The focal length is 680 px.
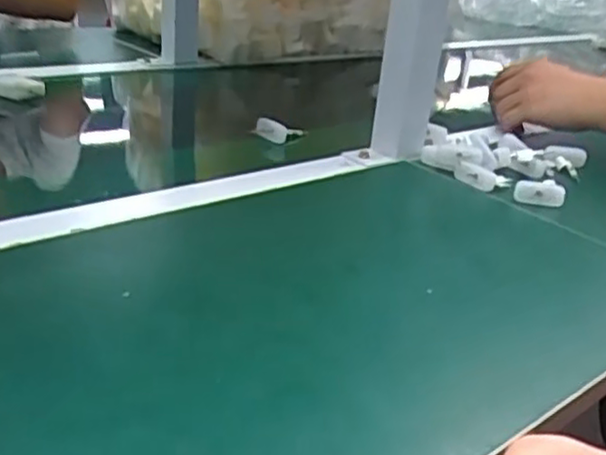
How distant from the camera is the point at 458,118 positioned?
2.455 feet

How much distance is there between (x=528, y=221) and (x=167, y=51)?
0.611m

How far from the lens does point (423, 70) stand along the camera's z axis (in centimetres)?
72.8

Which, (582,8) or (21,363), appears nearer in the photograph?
(21,363)

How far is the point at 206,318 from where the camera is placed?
1.279 ft

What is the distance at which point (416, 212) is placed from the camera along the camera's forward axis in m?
0.563

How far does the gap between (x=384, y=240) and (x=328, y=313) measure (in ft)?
0.387

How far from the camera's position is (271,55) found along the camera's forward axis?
1.017m

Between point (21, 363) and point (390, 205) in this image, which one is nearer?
point (21, 363)

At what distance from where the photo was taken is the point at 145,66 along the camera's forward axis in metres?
0.923

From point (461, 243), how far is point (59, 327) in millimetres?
301

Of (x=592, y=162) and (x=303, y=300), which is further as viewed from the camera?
(x=592, y=162)

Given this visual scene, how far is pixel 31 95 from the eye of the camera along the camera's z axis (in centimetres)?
75.5

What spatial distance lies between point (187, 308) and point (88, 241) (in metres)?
0.101

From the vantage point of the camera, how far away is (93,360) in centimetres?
35.3

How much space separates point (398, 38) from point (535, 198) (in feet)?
0.640

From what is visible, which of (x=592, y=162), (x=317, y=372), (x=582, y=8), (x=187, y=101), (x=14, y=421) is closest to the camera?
(x=14, y=421)

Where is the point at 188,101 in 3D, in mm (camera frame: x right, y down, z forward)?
(-169, -187, 1004)

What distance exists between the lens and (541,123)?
0.753 metres

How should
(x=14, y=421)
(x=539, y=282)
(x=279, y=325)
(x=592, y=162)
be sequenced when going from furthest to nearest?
1. (x=592, y=162)
2. (x=539, y=282)
3. (x=279, y=325)
4. (x=14, y=421)

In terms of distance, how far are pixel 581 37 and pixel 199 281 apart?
52.57 inches

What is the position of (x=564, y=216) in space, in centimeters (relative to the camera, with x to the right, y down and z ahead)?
(22.2, -1.0, 57.6)

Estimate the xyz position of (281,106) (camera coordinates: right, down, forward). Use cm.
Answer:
(-3.6, -19.9, 112.1)
